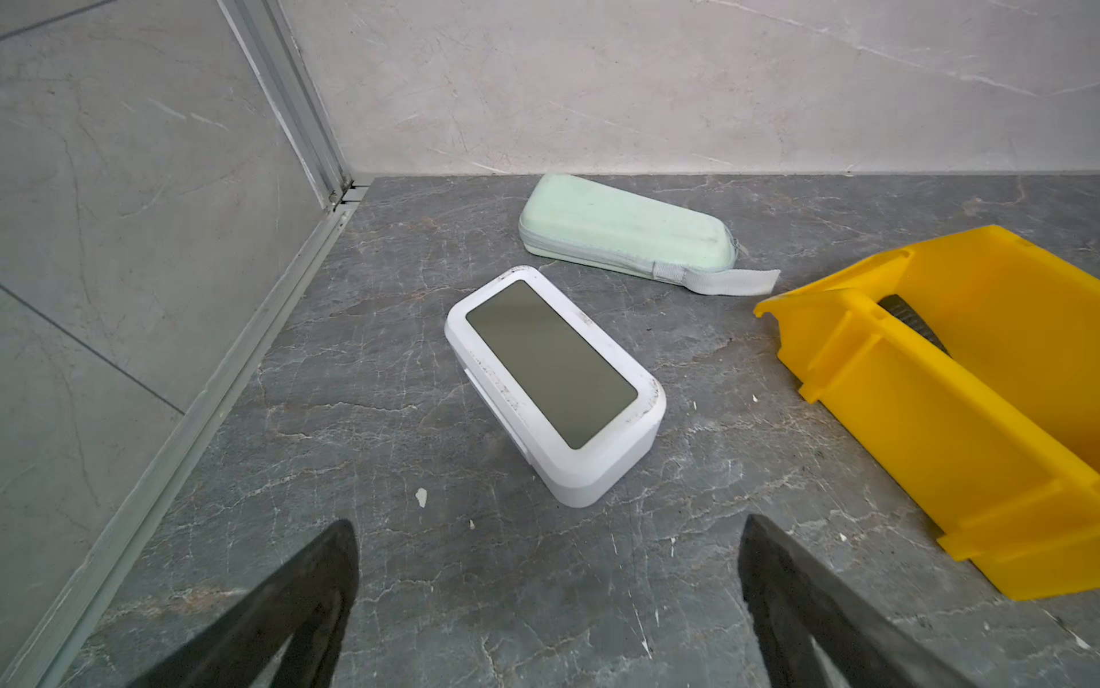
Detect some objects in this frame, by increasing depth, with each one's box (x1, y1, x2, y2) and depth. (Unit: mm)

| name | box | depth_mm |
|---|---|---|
| white digital clock | [445, 266, 666, 507] | 201 |
| black ridged object | [878, 294, 950, 356] | 272 |
| mint green case | [519, 174, 779, 295] | 316 |

